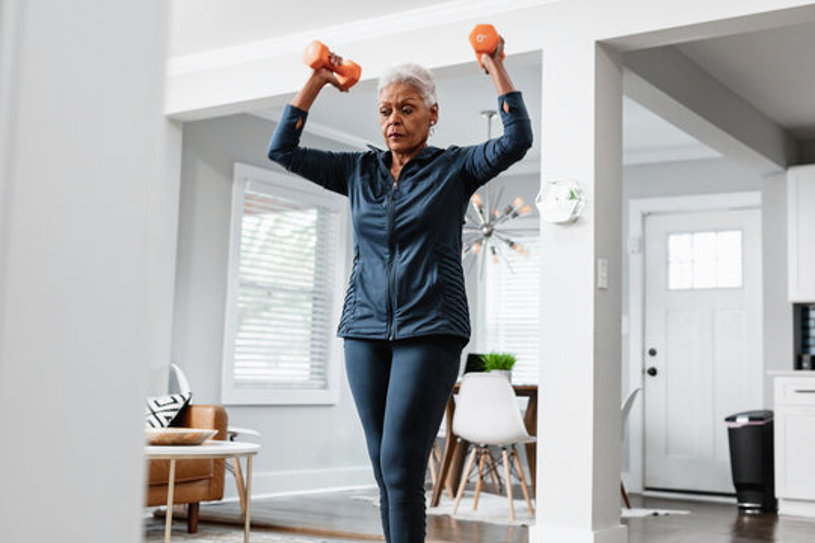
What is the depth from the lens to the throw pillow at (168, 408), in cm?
455.5
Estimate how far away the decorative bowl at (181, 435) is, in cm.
306.1
